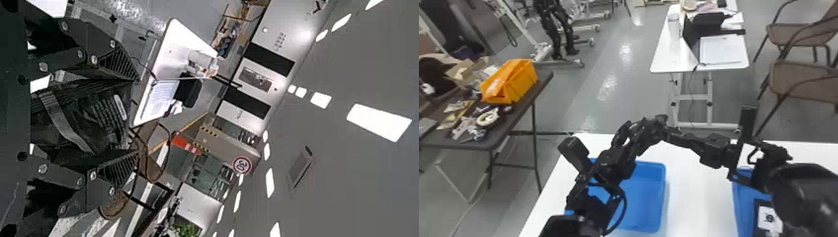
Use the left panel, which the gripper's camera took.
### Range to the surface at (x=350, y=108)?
roughly 343 centimetres

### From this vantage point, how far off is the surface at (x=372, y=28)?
roughly 414 centimetres

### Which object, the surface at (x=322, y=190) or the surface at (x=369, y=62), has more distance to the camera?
the surface at (x=369, y=62)

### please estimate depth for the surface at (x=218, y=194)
roughly 1038 centimetres

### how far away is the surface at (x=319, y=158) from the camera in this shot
roughly 358 centimetres

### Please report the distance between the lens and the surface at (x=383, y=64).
roughly 314 centimetres

